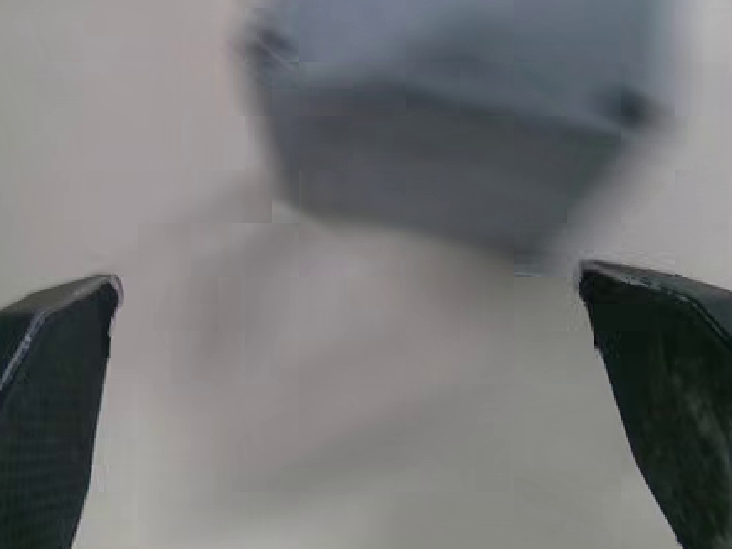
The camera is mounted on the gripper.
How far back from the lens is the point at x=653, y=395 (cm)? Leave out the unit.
8.6

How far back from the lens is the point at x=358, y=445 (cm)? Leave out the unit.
13.8

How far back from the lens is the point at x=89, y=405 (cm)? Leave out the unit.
8.7

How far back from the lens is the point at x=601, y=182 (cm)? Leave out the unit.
11.9

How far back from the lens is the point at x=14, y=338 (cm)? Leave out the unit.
6.7

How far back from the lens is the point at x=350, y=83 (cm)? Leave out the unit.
11.0

